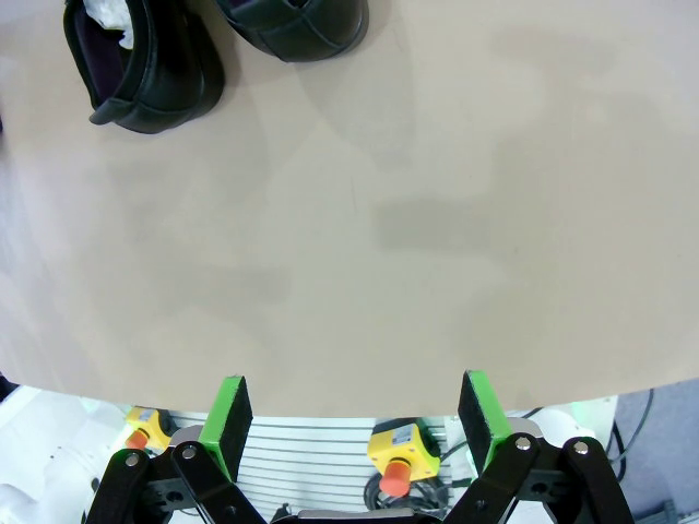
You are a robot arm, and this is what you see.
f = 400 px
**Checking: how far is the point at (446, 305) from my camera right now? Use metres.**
0.286 metres

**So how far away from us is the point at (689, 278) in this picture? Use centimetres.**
22.4 centimetres

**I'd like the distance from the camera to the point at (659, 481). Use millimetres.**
1102 millimetres

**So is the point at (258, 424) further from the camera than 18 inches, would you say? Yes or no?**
yes

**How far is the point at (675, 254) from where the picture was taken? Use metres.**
0.222 metres

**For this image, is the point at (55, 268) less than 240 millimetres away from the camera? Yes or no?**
no

